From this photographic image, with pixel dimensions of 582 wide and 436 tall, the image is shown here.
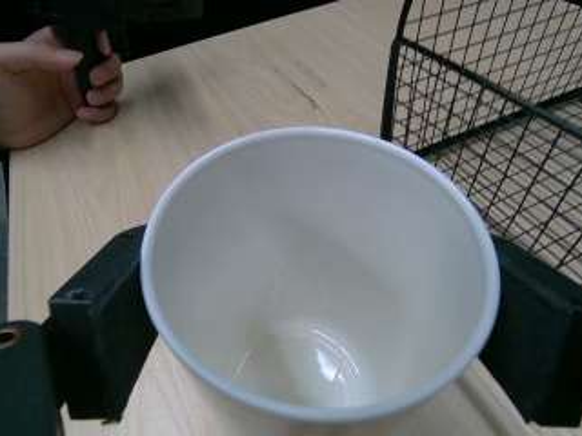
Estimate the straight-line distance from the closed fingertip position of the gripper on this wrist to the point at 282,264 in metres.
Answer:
0.010

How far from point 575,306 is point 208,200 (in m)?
0.070

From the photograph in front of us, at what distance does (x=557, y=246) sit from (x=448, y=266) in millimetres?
198

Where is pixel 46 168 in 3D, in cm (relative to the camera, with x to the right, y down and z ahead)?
(-20.7, -4.2, 32.0)

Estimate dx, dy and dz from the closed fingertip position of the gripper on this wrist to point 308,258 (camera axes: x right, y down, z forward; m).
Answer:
(0.003, 0.004, 0.007)

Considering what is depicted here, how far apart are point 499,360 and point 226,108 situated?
1.075 ft

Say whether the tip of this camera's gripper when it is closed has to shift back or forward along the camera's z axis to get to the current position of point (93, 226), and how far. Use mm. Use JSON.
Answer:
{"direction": "forward", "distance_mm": 160}

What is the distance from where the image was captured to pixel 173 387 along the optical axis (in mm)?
196

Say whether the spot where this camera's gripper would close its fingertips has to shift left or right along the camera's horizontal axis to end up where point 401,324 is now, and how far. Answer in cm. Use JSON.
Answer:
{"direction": "right", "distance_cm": 2.7}

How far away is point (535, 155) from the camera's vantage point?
0.292 meters

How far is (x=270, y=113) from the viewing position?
13.84 inches

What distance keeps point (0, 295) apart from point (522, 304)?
4.215 feet

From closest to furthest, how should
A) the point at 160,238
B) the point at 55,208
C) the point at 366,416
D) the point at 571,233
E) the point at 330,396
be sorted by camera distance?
1. the point at 366,416
2. the point at 160,238
3. the point at 330,396
4. the point at 571,233
5. the point at 55,208

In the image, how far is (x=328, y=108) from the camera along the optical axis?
352 mm

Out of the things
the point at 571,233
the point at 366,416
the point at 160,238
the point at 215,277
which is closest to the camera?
the point at 366,416

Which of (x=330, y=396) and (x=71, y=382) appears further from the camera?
(x=330, y=396)

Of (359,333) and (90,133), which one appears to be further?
(90,133)

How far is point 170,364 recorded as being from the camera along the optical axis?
20.4 cm

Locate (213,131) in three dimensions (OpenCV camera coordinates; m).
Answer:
(-0.067, -0.075, 0.339)

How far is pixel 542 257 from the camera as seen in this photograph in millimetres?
237

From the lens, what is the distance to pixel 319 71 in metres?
0.395

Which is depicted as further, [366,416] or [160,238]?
[160,238]

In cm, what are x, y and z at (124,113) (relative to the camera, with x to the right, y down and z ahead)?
(-15.9, -10.0, 36.7)

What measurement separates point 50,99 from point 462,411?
1.231 feet

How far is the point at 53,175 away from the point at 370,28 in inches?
14.33

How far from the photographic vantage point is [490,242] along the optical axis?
0.253ft

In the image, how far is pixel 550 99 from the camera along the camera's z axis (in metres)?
0.332
